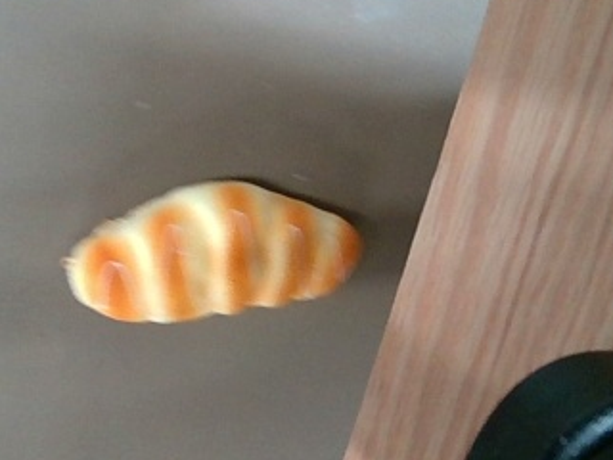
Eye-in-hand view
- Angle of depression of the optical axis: 65°
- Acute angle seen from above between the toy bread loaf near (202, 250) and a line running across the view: 1°
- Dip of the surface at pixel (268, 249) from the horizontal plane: 17°
